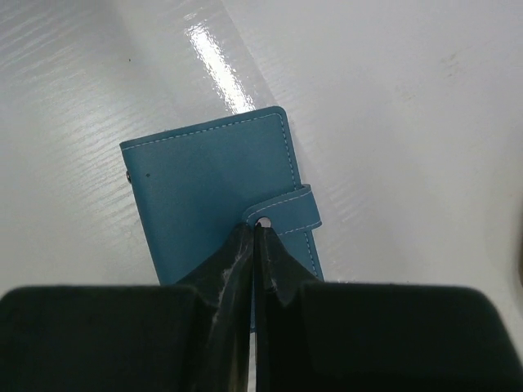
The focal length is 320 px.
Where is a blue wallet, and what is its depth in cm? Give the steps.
Pixel: (206, 177)
Edges: (143, 229), (310, 188)
Size in pixels = √((310 − 143)² + (229 − 188)²) = 172 px
True size ≈ 7.9 cm
Depth = focal length × true size / size in pixels = 320 × 7.9 / 172 = 14.7 cm
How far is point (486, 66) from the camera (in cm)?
17.4
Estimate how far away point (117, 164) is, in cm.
16.2
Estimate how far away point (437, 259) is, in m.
0.178
